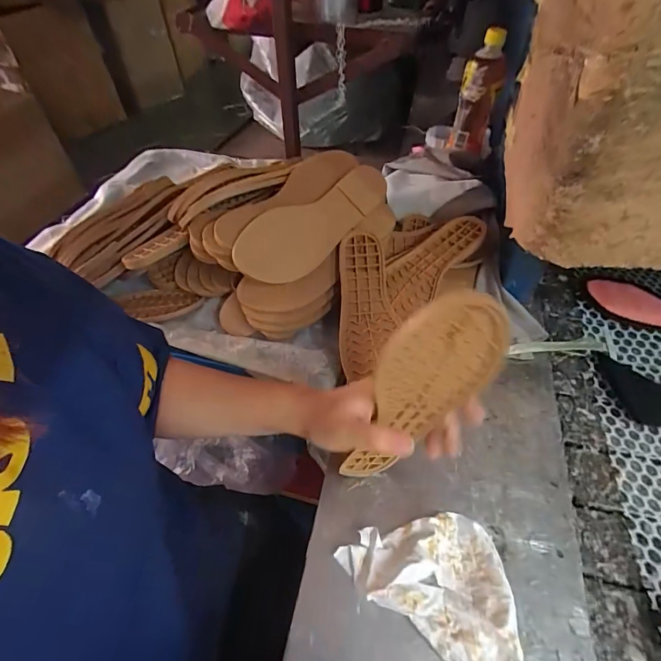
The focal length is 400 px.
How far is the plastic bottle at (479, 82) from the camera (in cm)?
68.8
